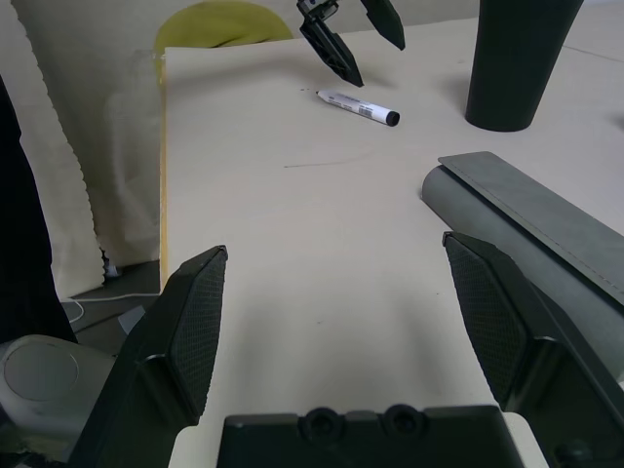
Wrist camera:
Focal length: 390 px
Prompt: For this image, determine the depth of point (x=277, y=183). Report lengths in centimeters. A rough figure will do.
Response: 31cm or so.

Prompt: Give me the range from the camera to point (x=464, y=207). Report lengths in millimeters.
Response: 241mm.

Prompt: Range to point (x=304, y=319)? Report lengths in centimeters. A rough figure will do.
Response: Somewhere near 20cm.

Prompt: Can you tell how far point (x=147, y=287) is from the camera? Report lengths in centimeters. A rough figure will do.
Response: 118cm, roughly.

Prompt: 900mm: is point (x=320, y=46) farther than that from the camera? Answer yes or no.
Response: no

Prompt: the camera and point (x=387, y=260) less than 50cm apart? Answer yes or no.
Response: yes

